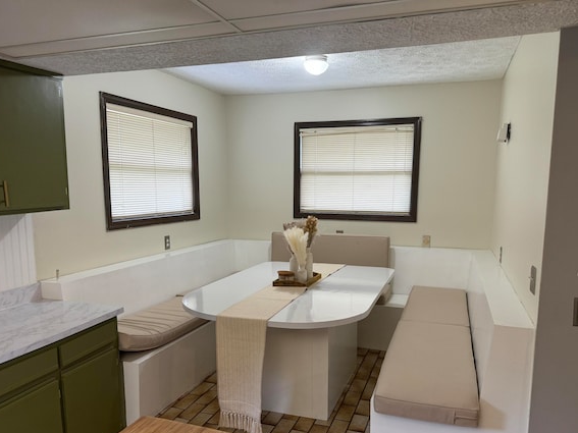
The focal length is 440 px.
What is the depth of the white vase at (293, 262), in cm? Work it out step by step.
Endpoints: (292, 254), (293, 273)
Real size ~ 13.3 cm
Size in the image = sqrt((293 - 292)**2 + (273 - 254)**2) = 19 px
Depth = focal length * real size / size in the image = 440 * 13.3 / 19 = 308.0 cm
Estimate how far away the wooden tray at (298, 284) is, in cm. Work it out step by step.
Endpoints: (272, 285), (322, 277)
Real size ~ 35.5 cm
Size in the image = sqrt((322 - 272)**2 + (285 - 277)**2) = 51 px
Depth = focal length * real size / size in the image = 440 * 35.5 / 51 = 306.3 cm
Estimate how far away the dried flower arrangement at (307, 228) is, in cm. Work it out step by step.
Endpoints: (283, 229), (317, 229)
Real size ~ 24.6 cm
Size in the image = 317 - 283 = 34 px
Depth = focal length * real size / size in the image = 440 * 24.6 / 34 = 318.4 cm
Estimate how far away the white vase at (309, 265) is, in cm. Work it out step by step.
Endpoints: (309, 247), (309, 279)
Real size ~ 23.3 cm
Size in the image = 279 - 247 = 32 px
Depth = focal length * real size / size in the image = 440 * 23.3 / 32 = 320.4 cm
